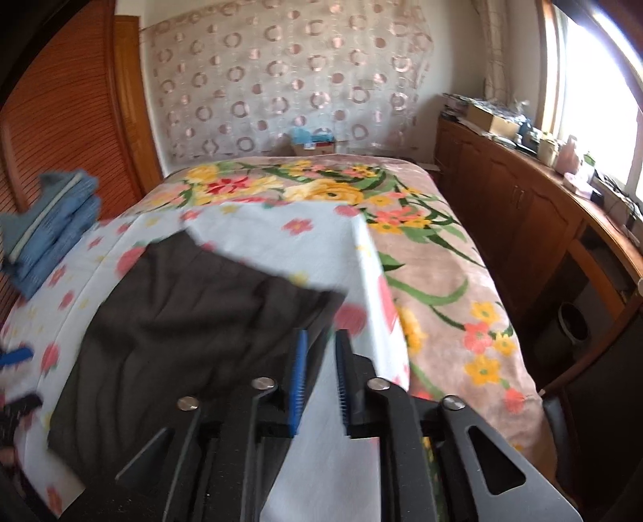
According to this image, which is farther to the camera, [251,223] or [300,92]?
[300,92]

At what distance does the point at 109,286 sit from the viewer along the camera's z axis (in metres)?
0.24

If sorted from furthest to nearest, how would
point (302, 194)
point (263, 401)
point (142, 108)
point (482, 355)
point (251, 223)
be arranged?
point (142, 108), point (302, 194), point (482, 355), point (251, 223), point (263, 401)

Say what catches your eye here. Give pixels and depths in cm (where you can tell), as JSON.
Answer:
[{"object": "wooden wardrobe", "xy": [52, 120]}, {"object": "pants", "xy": [189, 317], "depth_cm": 19.2}, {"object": "flowered blanket", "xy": [422, 257], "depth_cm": 65.1}]

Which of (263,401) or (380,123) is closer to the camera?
(263,401)

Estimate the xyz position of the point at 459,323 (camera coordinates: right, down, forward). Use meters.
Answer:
(0.314, 0.107, 0.492)

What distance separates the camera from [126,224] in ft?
1.13

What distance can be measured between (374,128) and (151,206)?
157.2cm

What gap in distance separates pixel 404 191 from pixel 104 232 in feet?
3.31

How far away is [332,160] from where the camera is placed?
119.4 cm

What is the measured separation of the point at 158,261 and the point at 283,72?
1.83m

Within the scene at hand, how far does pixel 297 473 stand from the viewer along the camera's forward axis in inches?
4.62

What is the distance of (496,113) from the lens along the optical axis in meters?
0.96

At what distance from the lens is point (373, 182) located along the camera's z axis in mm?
1005

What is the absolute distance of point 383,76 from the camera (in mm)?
1322

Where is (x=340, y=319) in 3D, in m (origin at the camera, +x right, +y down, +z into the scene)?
(0.018, 0.035, 0.202)

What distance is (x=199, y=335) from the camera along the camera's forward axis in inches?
7.14

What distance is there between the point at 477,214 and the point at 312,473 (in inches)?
61.33
